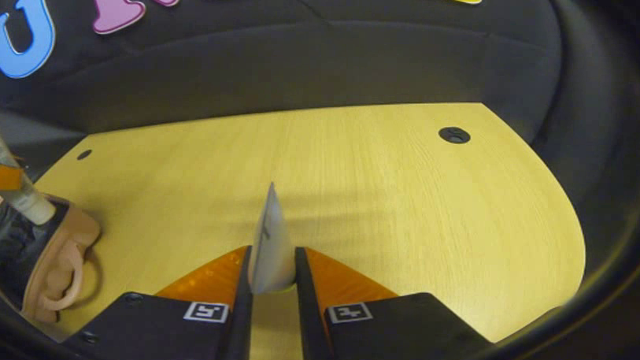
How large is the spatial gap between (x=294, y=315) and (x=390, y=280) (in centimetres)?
9.8

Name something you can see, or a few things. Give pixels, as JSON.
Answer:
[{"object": "open pink suitcase", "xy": [35, 250]}, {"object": "white tube", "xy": [271, 246]}]

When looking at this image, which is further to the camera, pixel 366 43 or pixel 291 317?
pixel 366 43

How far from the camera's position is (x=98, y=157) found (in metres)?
0.398

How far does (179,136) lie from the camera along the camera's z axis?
0.436 meters

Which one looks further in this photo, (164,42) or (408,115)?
(408,115)

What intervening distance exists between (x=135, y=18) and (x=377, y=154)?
0.506 metres

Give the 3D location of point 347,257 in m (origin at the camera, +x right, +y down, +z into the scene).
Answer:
(0.031, 0.088, 0.230)

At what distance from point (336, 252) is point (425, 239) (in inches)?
4.05

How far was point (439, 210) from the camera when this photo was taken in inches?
10.48

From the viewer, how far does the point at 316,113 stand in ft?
1.552

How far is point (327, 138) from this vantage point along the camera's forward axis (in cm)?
39.9

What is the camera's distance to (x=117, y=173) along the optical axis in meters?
0.344

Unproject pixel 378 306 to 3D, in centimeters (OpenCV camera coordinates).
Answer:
(2.5, 5.4, 7.6)

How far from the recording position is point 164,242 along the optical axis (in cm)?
24.0

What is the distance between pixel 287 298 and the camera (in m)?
0.187

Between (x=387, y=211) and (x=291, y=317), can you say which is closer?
(x=291, y=317)

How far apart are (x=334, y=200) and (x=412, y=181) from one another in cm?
11.5
